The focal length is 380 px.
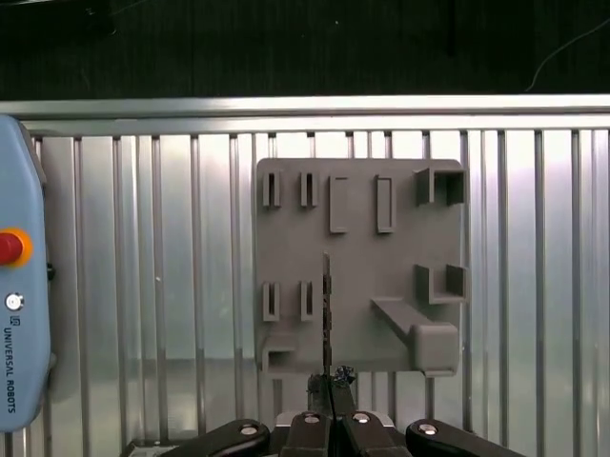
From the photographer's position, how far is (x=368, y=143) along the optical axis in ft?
1.272

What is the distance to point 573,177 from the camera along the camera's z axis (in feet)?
1.288

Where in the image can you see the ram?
(327,309)

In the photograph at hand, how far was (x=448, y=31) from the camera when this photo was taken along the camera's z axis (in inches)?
46.99

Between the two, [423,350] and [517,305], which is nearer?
[423,350]

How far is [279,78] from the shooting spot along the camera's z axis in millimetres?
1180

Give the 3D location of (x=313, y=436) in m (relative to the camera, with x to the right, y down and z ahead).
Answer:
(0.003, 0.057, 0.105)

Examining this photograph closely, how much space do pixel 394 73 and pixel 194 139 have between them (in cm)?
98.9

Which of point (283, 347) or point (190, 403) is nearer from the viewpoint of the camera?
point (283, 347)

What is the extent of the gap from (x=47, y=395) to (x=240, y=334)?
0.208 m

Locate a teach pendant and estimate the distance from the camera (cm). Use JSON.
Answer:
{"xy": [18, 295], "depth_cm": 34.0}

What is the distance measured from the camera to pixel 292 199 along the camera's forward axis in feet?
1.242

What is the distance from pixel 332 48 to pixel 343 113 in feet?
3.027

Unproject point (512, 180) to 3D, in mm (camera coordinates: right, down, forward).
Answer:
(217, -56, 390)

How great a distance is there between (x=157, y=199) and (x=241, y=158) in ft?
0.311

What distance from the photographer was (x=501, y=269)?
1.284 feet

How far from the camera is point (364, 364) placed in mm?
386

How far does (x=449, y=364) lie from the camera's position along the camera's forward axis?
0.246 metres

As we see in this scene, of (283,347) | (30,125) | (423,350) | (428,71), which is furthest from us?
(428,71)
